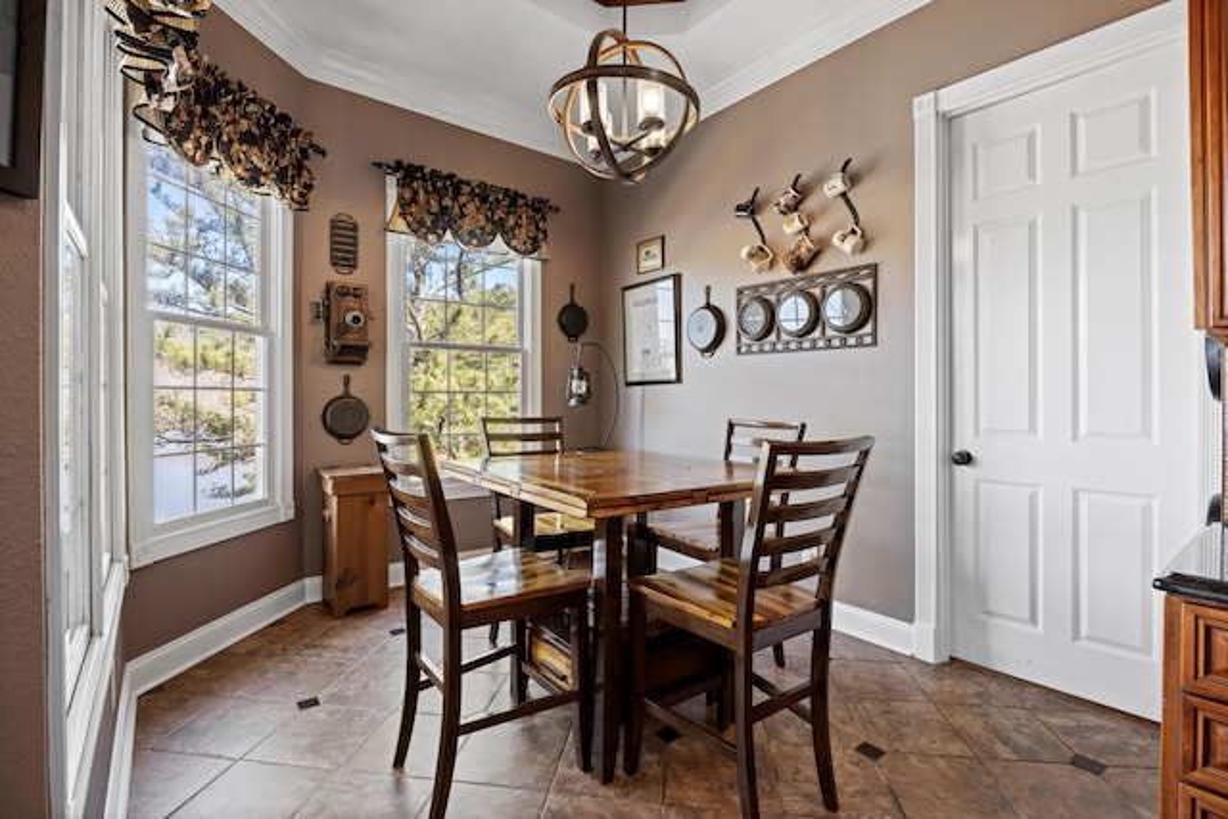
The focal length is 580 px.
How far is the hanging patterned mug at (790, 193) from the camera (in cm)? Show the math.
Endpoints: (801, 174), (774, 208)
Physical size ≈ 23.0 cm
Apparent size = √((801 − 774)² + (208 − 174)²) = 43 px
Depth = focal length × physical size / apparent size = 580 × 23.0 / 43 = 310.2 cm
